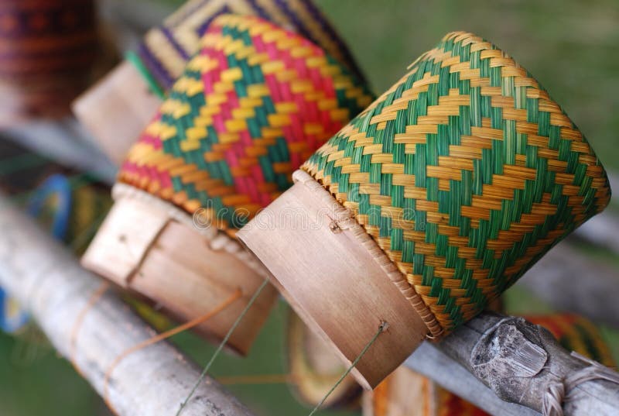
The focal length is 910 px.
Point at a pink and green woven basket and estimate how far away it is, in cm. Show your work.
Pixel: (242, 119)
Opposite edges: (154, 194), (323, 52)
Span in pixels = sqrt((323 - 154)^2 + (194 - 52)^2) = 221 px
Real span ≈ 9.1 cm
Distance = focal length * real span / span in pixels = 910 * 9.1 / 221 = 37.5 cm
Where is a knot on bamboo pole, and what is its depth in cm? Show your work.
Pixel: (510, 356)
Opposite edges: (492, 389), (528, 324)
Span in pixels = sqrt((528 - 492)^2 + (389 - 324)^2) = 74 px
Real span ≈ 2.5 cm
Distance = focal length * real span / span in pixels = 910 * 2.5 / 74 = 30.7 cm
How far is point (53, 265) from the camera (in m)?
0.45
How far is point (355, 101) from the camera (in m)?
0.39
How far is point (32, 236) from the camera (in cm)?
48.8
